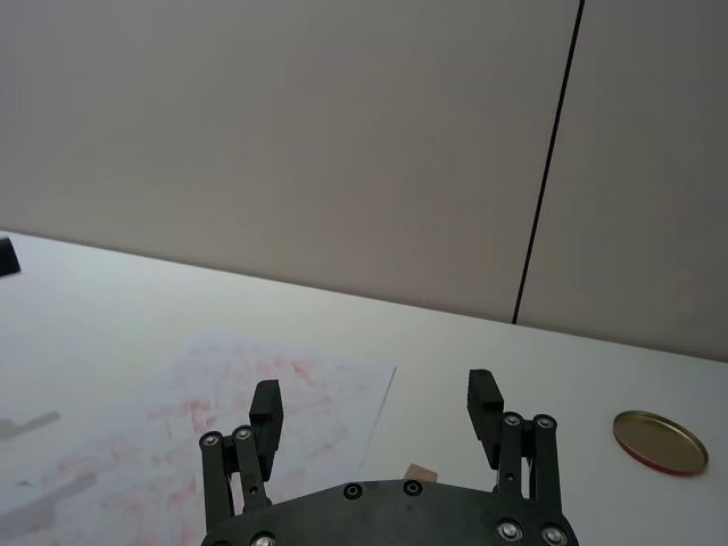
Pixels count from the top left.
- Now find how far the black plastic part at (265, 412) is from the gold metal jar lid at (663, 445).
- ~368mm
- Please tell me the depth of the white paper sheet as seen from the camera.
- Estimated at 299mm.
